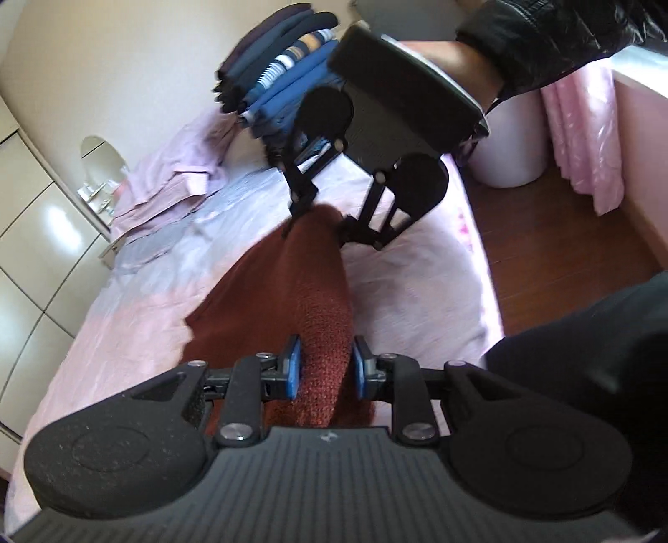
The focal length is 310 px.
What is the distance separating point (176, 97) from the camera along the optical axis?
135.5 cm

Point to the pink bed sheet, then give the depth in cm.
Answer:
(138,318), 65.7 cm

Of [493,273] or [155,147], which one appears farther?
[155,147]

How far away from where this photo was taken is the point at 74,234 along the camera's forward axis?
69.86 inches

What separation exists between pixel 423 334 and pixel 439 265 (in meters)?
0.07

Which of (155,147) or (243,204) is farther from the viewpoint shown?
(155,147)

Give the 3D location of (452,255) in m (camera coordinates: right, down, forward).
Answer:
(0.118, -0.012, 0.279)

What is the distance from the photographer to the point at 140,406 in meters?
0.06

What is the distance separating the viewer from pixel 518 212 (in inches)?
37.08

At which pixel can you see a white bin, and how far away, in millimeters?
(509, 142), 880 millimeters

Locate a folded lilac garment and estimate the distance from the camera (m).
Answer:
(175, 180), 0.928 m

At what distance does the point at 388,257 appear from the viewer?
297 millimetres

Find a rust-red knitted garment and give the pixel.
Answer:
[301,288]

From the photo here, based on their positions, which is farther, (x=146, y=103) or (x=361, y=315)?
(x=146, y=103)

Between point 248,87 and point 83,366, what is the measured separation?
0.93 m

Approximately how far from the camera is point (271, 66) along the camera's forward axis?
632 millimetres

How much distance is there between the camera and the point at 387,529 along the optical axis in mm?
36

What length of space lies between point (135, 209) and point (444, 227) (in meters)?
1.23

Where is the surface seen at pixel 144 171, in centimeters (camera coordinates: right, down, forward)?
(-76.6, -40.6, 109.7)

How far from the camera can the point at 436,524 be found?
0.04m

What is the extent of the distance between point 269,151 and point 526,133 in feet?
2.84
